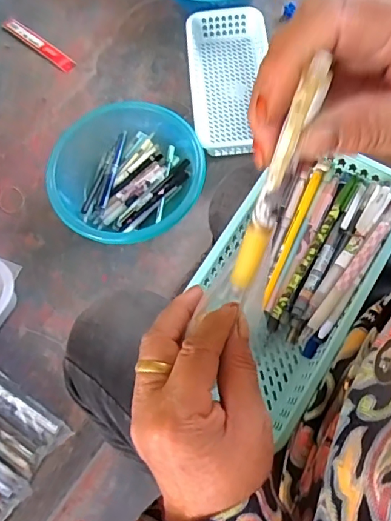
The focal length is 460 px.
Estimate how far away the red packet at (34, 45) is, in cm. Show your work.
Edges: (6, 21), (72, 69)
Actual span ≈ 14.9 cm
Span in the image = √((72 - 6)² + (69 - 21)²) = 82 px
Depth = focal length × actual span / span in the image = 460 × 14.9 / 82 = 83.6 cm
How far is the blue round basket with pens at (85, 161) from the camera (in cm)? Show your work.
Edges: (45, 172), (206, 172)
Actual span ≈ 24.2 cm
Span in the image = 206 - 45 = 161 px
Depth = focal length × actual span / span in the image = 460 × 24.2 / 161 = 69.1 cm
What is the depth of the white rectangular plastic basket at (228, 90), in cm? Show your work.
Edges: (223, 8), (237, 154)
Actual span ≈ 24.5 cm
Span in the image = √((237 - 223)² + (154 - 8)²) = 147 px
Depth = focal length × actual span / span in the image = 460 × 24.5 / 147 = 76.7 cm
